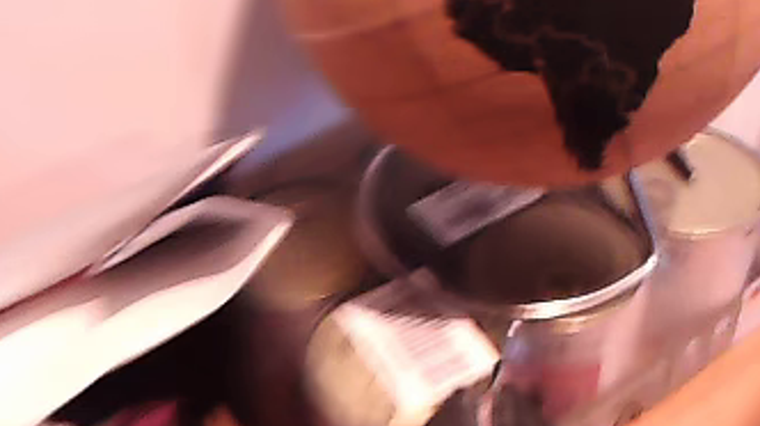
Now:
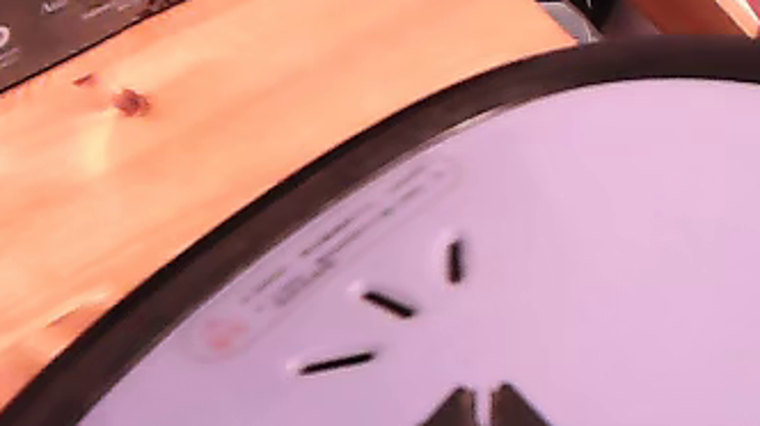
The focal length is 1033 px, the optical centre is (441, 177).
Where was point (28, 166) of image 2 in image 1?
out of view
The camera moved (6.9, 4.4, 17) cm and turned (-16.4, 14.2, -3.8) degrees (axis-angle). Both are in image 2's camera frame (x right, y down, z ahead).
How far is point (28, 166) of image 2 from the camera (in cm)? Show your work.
In image 1: out of view, so can't triangulate
Depth ≈ 40.7 cm
